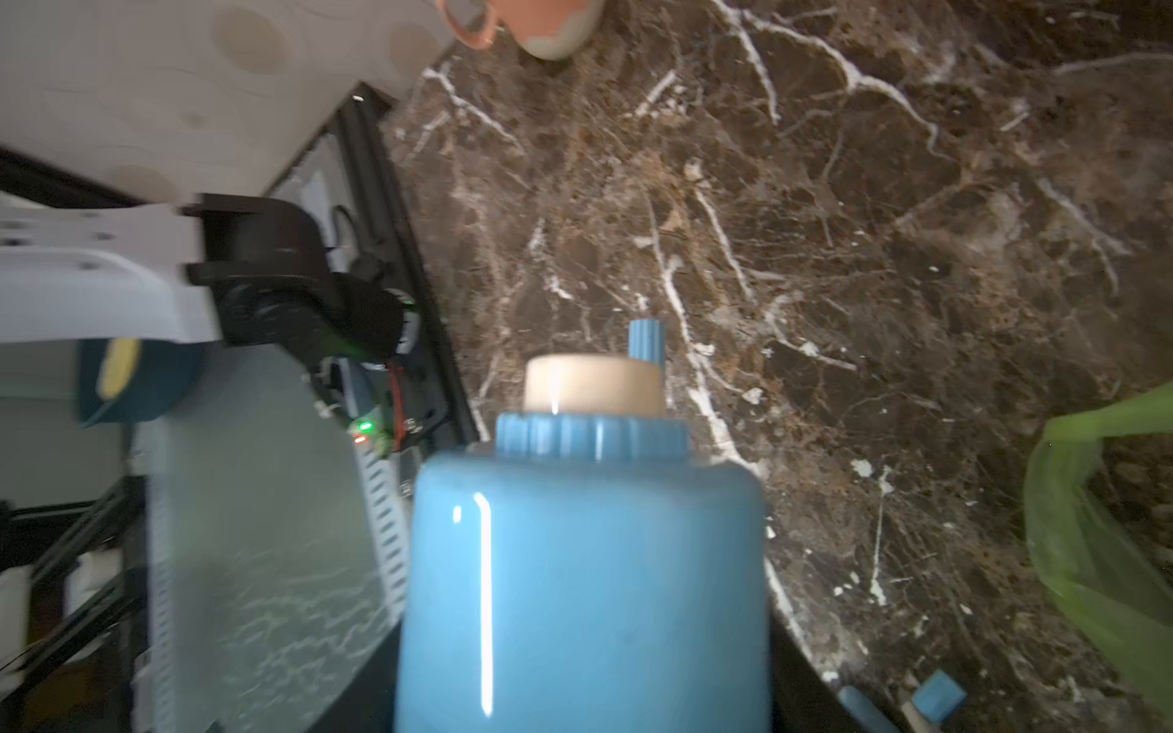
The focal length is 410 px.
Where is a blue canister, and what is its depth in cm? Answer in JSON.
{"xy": [588, 617], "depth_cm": 5.6}
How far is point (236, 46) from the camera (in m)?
0.417
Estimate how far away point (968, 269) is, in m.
0.211
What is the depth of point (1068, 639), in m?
0.175
